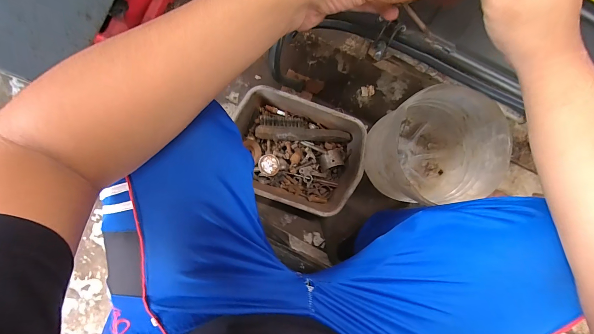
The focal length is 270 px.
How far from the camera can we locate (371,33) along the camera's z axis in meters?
0.504

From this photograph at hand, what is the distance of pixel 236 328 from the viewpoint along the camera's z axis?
307 millimetres

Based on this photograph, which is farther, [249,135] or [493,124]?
[249,135]

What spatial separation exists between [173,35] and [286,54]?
24.71 inches

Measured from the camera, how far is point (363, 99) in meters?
0.802

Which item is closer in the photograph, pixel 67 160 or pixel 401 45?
pixel 67 160

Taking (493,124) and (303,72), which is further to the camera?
(303,72)

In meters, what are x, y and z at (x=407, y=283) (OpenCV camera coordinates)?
(0.144, 0.153, 0.358)

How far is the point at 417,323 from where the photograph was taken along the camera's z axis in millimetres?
327

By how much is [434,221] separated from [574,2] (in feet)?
0.837

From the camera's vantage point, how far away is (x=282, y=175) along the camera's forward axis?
29.37 inches

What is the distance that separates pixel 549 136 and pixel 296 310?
0.331 metres

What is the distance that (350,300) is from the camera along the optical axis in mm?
377

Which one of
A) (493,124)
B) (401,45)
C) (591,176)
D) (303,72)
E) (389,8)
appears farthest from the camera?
(303,72)

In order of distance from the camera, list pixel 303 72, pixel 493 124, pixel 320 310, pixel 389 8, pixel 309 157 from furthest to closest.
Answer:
pixel 303 72 > pixel 309 157 > pixel 493 124 > pixel 320 310 > pixel 389 8

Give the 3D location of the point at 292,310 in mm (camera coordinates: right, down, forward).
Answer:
(-6, 182, 347)

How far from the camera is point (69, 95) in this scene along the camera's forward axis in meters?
0.190

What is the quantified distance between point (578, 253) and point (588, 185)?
65mm

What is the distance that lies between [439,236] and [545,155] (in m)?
0.146

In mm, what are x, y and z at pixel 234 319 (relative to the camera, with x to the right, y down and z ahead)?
(-73, 179, 322)

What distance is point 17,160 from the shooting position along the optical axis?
0.602 feet

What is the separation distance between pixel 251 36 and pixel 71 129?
0.519ft

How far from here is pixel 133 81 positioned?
0.202m
